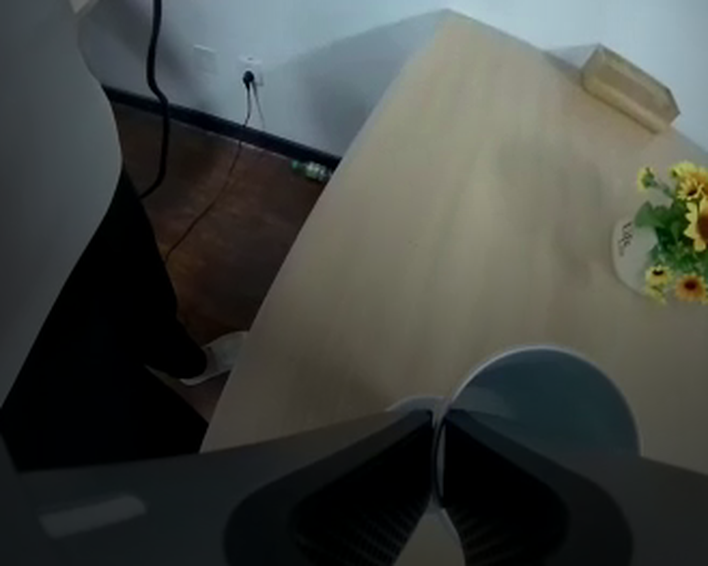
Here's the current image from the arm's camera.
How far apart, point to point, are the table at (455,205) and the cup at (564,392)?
30.1 centimetres
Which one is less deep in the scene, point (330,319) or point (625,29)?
point (330,319)
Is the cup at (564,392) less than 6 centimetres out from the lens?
no
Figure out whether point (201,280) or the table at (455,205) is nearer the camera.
the table at (455,205)
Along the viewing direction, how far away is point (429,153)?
39.8 centimetres
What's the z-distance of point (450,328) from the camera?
31.3 centimetres
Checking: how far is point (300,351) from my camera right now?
29.9 centimetres
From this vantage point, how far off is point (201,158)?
131.6 centimetres
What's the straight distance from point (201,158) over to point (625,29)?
151.7 centimetres
